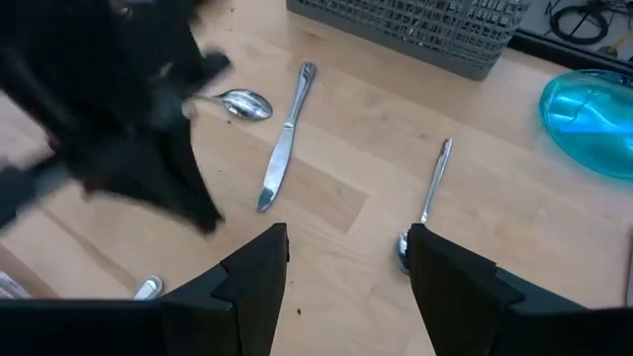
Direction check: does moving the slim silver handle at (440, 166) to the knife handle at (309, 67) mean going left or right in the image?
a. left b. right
a. left
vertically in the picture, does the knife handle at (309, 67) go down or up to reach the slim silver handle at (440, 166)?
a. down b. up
a. down
